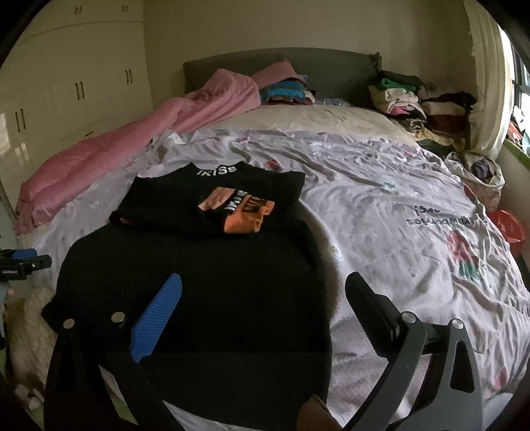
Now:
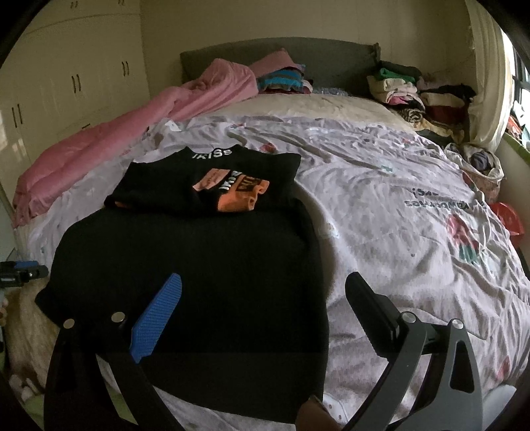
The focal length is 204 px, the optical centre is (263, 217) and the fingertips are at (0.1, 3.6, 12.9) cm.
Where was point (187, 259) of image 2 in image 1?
[192, 278]
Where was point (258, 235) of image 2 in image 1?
[264, 258]
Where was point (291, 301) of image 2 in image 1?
[297, 322]
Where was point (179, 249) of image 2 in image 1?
[186, 270]
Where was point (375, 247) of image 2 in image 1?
[377, 268]
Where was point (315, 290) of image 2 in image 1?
[319, 312]
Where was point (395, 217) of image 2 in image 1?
[397, 237]
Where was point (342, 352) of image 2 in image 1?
[343, 369]
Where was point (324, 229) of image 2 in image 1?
[328, 252]
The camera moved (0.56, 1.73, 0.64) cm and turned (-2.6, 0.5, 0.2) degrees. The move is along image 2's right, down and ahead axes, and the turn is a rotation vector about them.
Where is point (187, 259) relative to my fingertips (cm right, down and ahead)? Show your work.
In image 1: (192, 278)
Lens distortion: too large to triangulate
Depth ≈ 22.0 cm
Right of the camera ≈ -8.8 cm
Down from the camera ≈ 4.8 cm
From the fingertips = (right, down, depth) - fingertips = (-8.8, 4.8, 22.0) - (0.1, 3.6, 12.9) = (-8.9, 1.2, 9.1) cm
Would the fingertips close on that exact spot? no
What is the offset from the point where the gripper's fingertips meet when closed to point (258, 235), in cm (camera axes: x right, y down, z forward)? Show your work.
In image 1: (264, 258)
Lens distortion: small
Without the rotation = (264, 258) rotated by (2.6, -0.5, -0.2) degrees = (262, 248)
Disparity in y = 248 - 235 = 13 px
Pixels from centre = 248 - 217 = 31 px
Depth = (focal length * move down - pixels from centre * move ahead) / disparity = (204 * 1.73 - 31 * 0.64) / 13 = (352.92 - 19.84) / 13 = 333.08 / 13 = 25.6 cm
Right of the camera = (x - centre x) * depth / focal length = (258 - 263) * 25.6 / 204 = -0.6 cm
Down from the camera = (y - centre y) * depth / focal length = (235 - 217) * 25.6 / 204 = 2.3 cm
From the fingertips = (right, down, depth) - fingertips = (-0.6, 2.3, 25.6) - (0.1, 3.6, 12.9) = (-0.7, -1.3, 12.7) cm
Would the fingertips close on that exact spot? no
